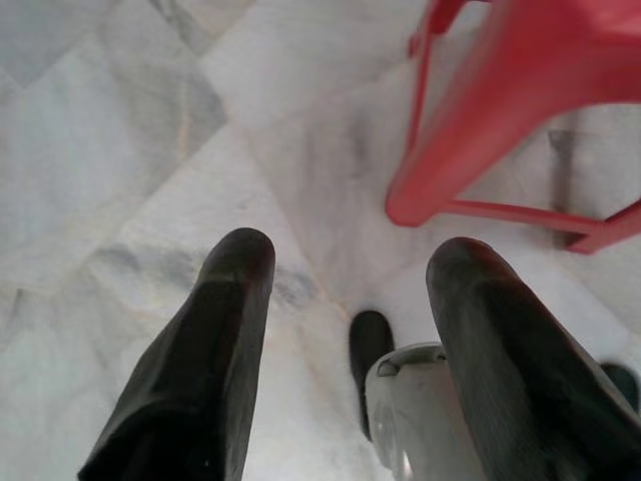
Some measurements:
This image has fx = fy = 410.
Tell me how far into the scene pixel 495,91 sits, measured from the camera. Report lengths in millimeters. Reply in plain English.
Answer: Along the camera's viewing axis, pixel 495,91 is 286 mm out.
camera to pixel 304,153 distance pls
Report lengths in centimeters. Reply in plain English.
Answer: Along the camera's viewing axis, pixel 304,153 is 69.2 cm out.
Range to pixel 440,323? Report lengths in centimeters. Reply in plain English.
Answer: Seen from the camera, pixel 440,323 lies at a depth of 9.8 cm.
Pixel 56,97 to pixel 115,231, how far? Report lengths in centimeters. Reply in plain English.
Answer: distance from pixel 56,97 to pixel 115,231 is roughly 30.8 cm
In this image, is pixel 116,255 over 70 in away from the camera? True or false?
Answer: False
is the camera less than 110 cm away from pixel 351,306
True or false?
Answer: True
